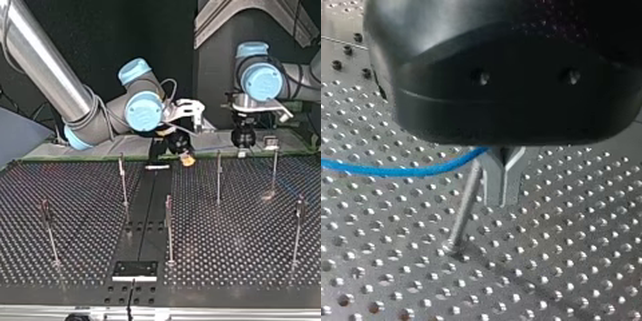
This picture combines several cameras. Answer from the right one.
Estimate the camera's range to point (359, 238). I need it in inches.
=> Depth: 12 in.
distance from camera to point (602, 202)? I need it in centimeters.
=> About 37 cm from the camera.
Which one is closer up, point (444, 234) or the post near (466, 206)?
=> The post near (466, 206) is closest.
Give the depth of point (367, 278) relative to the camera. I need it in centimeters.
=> Point (367, 278) sits about 27 cm away.
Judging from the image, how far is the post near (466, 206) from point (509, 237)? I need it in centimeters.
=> About 7 cm, straight-line.
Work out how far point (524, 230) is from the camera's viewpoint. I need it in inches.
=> 13 in, roughly.
